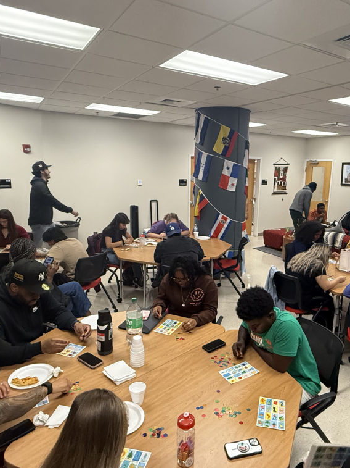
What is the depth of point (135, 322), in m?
2.432
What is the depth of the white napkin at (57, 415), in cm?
165.3
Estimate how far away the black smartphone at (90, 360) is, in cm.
211.9
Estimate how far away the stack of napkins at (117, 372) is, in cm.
201.2
